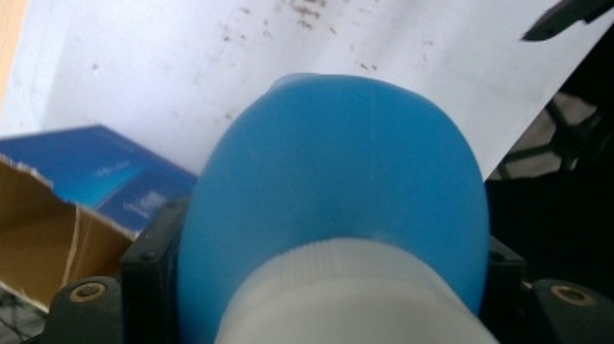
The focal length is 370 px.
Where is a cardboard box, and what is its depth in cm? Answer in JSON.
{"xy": [63, 190], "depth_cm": 26.2}
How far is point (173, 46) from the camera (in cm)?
37.5
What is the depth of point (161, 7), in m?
0.366
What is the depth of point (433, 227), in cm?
7.0
